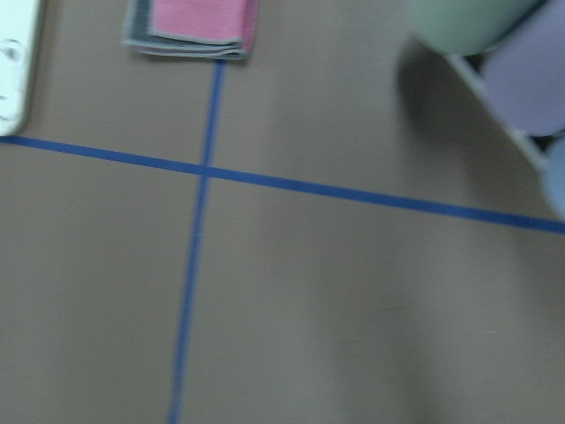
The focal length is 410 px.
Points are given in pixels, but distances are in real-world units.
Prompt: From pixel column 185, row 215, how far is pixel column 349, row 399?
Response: 0.241 m

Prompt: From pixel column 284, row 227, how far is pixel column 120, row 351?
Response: 0.232 m

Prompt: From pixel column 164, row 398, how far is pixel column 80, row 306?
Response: 0.141 m

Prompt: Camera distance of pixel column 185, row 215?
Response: 0.423 m

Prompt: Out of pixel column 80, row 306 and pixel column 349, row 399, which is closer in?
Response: pixel column 349, row 399

